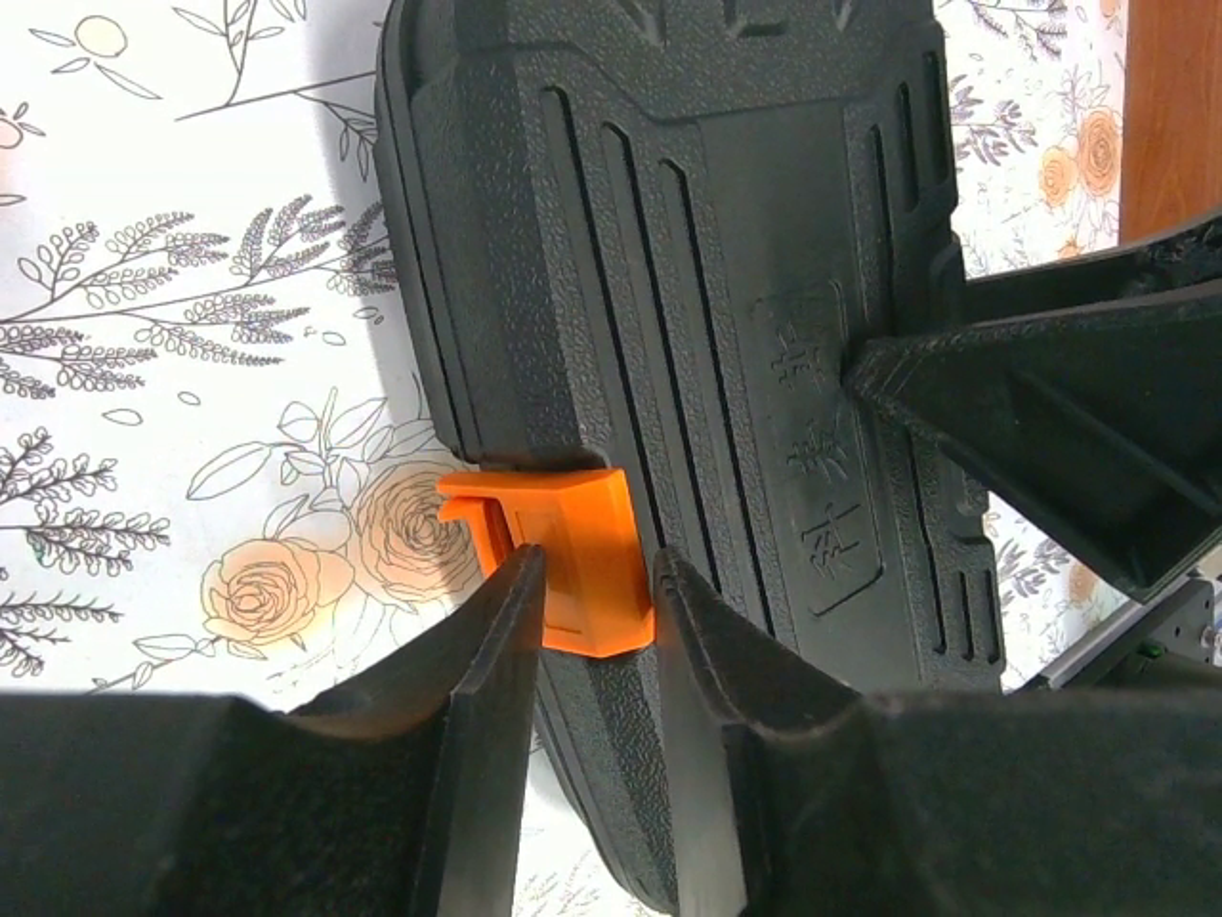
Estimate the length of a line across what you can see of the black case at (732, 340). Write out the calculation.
Real size ≈ 13.7 cm
Opposite edges: (422, 371), (956, 319)
Size in the image = √((956 - 422)² + (371 - 319)²) = 537 px
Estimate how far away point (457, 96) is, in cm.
12.8
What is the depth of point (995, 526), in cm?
33.8
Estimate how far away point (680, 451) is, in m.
0.15
